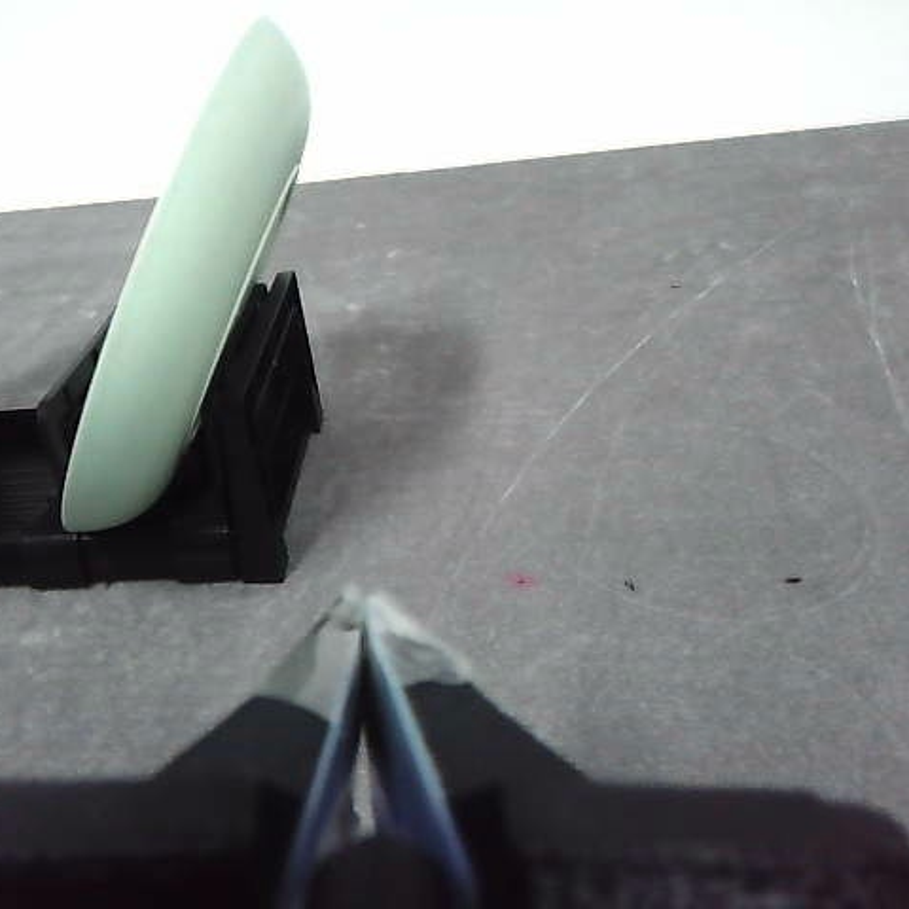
Input: Tell me how long the sage-green plate at <209, 231> is, end to end.
A) 12 cm B) 8 cm C) 17 cm
Output: C
Input: i need the depth for the sage-green plate at <209, 231>
A) 11 cm B) 24 cm
Output: B
